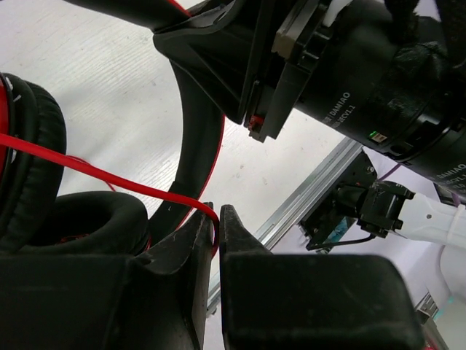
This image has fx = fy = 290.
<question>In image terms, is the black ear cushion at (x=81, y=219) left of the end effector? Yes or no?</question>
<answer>yes</answer>
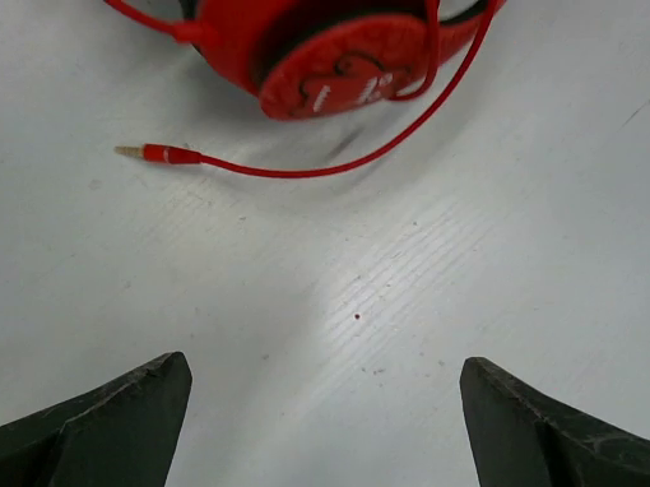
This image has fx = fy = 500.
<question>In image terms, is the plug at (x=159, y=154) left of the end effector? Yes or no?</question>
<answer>yes</answer>
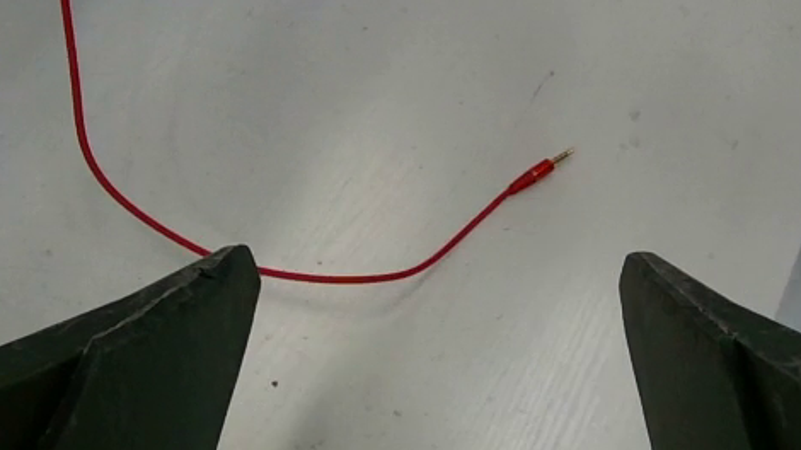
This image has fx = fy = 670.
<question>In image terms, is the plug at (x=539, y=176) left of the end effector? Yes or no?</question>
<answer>no</answer>
